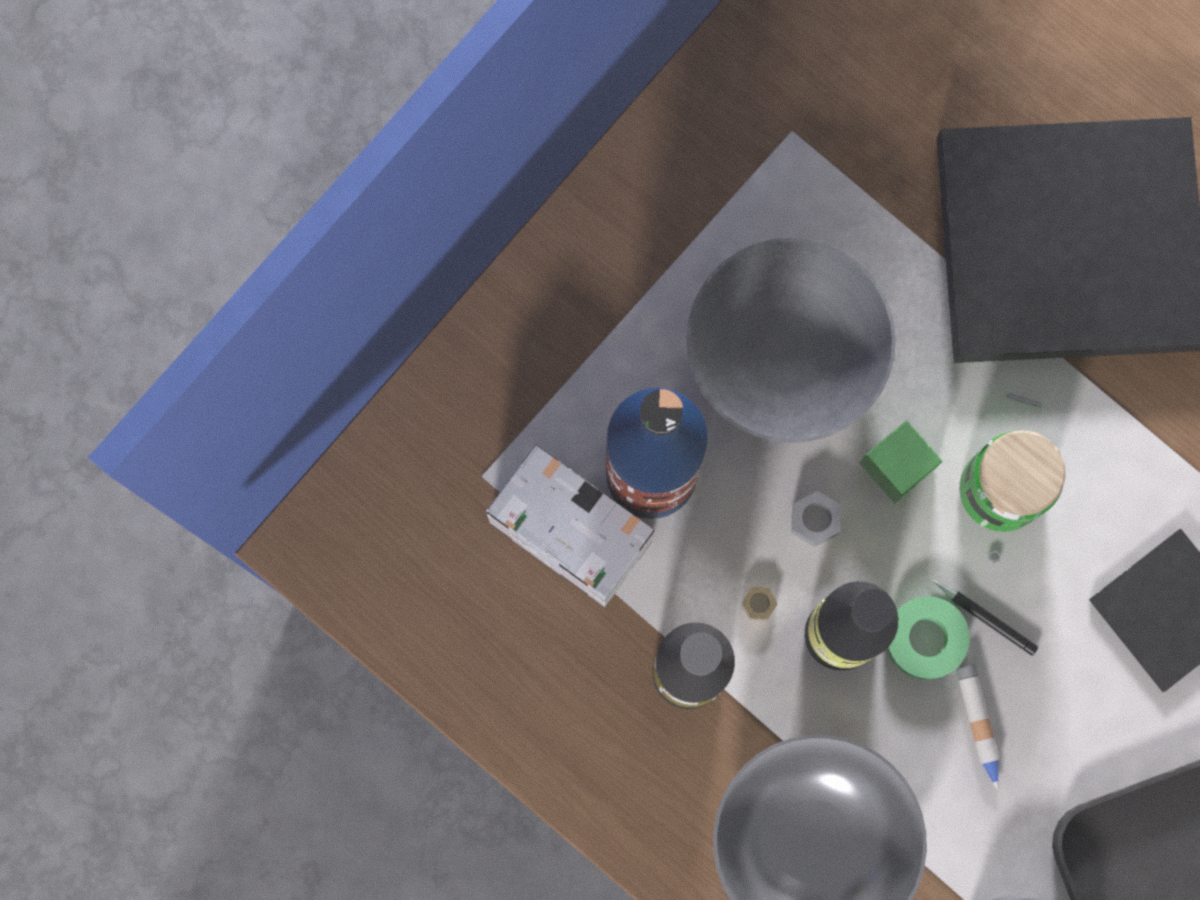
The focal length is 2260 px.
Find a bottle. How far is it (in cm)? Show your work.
Location: (655, 452)
Opposite edges: (606, 453), (704, 453)
Size in the image = 704 - 606 = 98 px
Real size ≈ 7.3 cm
Distance = focal length × real size / size in the image = 2260 × 7.3 / 98 = 168.3 cm
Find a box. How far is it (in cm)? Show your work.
Location: (570, 525)
Opposite edges: (509, 481), (631, 569)
Size in the image = √((631 - 509)² + (569 - 481)²) = 150 px
Real size ≈ 12.0 cm
Distance = focal length × real size / size in the image = 2260 × 12.0 / 150 = 180.8 cm
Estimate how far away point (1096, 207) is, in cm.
189.3
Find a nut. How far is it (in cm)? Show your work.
Location: (824, 504)
Opposite edges: (815, 546), (817, 491)
Size in the image = √((817 - 815)² + (546 - 491)²) = 55 px
Real size ≈ 4.5 cm
Distance = focal length × real size / size in the image = 2260 × 4.5 / 55 = 184.9 cm
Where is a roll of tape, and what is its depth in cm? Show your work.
Location: (949, 628)
Opposite edges: (919, 678), (940, 599)
Size in the image = √((940 - 919)² + (678 - 599)²) = 82 px
Real size ≈ 6.7 cm
Distance = focal length × real size / size in the image = 2260 × 6.7 / 82 = 184.7 cm
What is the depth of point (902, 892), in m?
1.786
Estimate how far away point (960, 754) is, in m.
1.848
